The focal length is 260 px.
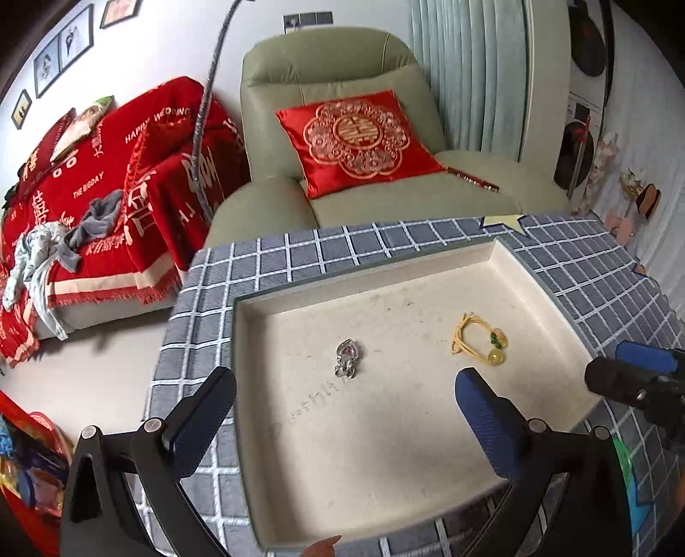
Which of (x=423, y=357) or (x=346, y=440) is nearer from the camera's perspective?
(x=346, y=440)

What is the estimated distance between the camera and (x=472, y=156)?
2.433ft

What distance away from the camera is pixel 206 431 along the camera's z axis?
0.248ft

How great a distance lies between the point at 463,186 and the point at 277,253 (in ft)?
1.74

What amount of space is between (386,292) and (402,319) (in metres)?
0.04

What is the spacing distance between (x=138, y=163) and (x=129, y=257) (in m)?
0.31

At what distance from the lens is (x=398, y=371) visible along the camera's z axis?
0.661ft

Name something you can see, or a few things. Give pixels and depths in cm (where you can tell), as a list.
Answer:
- cream tray (534, 274)
- pink stone (348, 352): 21.0 cm
- red cushion (355, 137): 65.8 cm

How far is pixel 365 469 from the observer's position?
152mm

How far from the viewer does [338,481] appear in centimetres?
14.7

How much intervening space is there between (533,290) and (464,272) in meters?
0.08

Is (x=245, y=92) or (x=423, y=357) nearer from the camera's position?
(x=423, y=357)

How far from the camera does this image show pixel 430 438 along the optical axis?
0.16 meters

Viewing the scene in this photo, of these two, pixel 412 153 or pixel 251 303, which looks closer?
pixel 251 303

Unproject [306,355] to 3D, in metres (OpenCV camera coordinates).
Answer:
(-0.033, 0.053, 0.219)

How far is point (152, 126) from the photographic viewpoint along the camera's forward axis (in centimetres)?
53.3

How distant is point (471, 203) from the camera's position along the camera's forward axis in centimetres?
54.6

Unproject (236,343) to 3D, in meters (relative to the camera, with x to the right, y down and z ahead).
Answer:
(-0.091, 0.042, 0.203)
